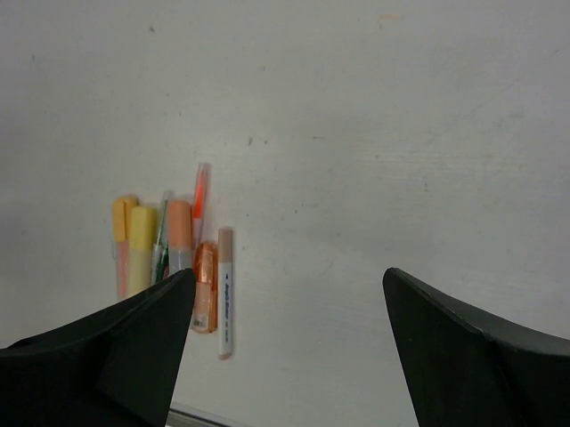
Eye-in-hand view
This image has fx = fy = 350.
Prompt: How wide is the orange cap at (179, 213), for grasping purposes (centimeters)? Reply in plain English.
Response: The physical width of the orange cap at (179, 213) comes out to 2.1 cm.

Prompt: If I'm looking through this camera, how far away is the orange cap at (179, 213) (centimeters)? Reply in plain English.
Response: The camera is separated from the orange cap at (179, 213) by 31.5 cm.

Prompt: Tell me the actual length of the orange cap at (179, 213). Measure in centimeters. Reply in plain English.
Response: Physically, the orange cap at (179, 213) is about 4.3 cm in length.

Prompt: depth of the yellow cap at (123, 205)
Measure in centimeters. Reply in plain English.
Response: By my estimate, the yellow cap at (123, 205) is 34.3 cm from the camera.

